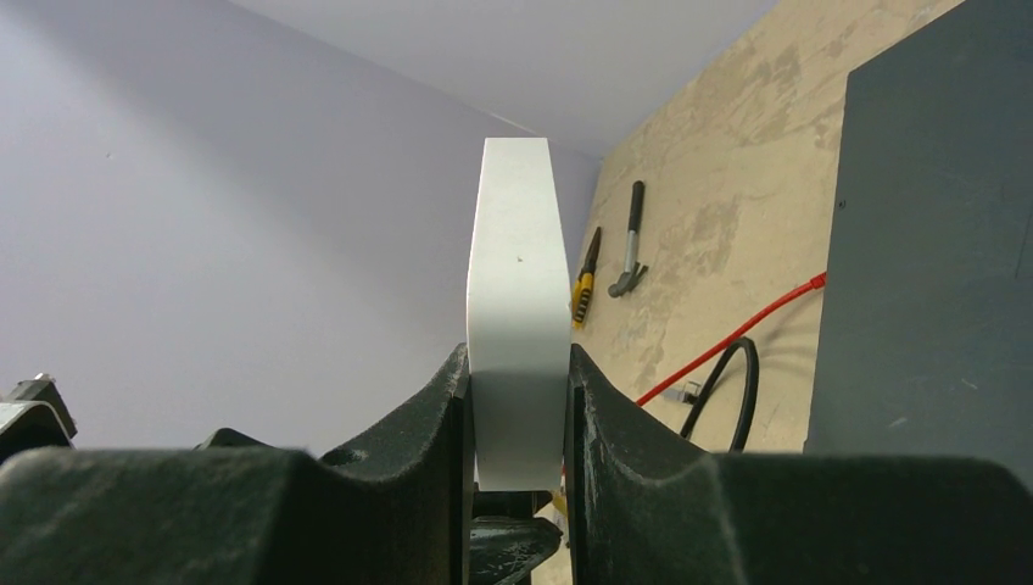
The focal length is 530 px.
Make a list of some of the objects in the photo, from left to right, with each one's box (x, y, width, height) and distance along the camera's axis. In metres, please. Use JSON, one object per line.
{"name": "yellow black utility knife", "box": [571, 227, 30, 102], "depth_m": 0.769}
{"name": "hammer", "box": [608, 180, 40, 119], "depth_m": 0.642}
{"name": "black cable", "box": [680, 336, 79, 115], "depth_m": 0.392}
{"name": "dark gray panel", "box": [805, 0, 228, 485], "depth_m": 0.245}

